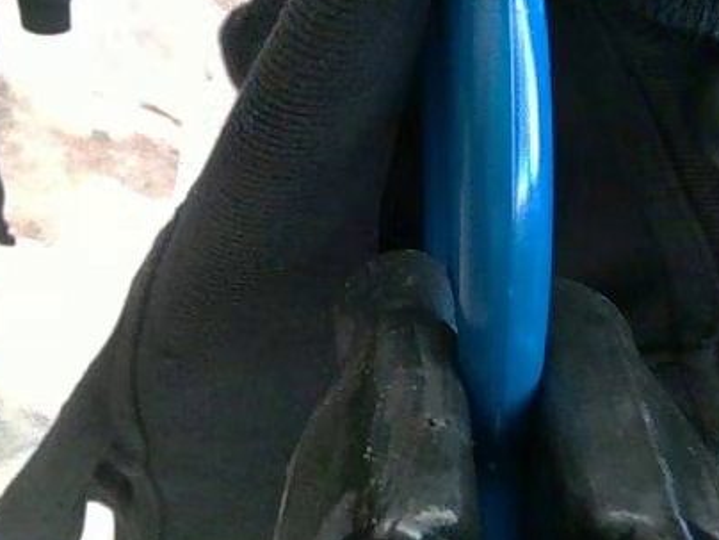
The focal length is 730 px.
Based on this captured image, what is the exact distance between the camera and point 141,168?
40.14 inches

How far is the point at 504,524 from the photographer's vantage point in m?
0.07

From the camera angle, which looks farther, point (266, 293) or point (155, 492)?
point (155, 492)

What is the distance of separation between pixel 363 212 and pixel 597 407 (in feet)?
0.18

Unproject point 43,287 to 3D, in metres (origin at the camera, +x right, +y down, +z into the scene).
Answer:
(-0.378, 0.019, 0.890)

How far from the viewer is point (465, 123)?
0.226 ft

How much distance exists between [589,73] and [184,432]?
0.12 metres

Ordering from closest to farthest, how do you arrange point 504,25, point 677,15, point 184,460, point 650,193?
point 504,25 → point 677,15 → point 650,193 → point 184,460

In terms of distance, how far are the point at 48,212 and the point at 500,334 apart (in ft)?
3.16

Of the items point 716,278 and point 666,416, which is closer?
point 666,416

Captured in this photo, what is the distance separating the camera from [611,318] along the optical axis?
0.258 ft

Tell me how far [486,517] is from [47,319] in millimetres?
885

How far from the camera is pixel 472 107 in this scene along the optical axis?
0.07 meters

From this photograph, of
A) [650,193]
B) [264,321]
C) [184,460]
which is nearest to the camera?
[650,193]

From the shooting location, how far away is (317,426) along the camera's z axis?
70mm

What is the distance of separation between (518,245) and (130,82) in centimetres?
112.8

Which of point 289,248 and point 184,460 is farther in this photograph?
point 184,460

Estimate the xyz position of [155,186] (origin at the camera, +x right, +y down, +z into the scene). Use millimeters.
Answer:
(-282, -118, 1013)

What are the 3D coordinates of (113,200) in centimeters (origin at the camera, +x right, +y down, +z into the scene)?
(-32.9, -9.5, 97.9)

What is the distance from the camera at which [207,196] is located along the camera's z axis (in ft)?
0.39

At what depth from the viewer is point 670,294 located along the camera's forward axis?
115 millimetres

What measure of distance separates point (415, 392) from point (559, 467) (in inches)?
0.55

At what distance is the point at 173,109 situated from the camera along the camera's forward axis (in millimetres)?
1097
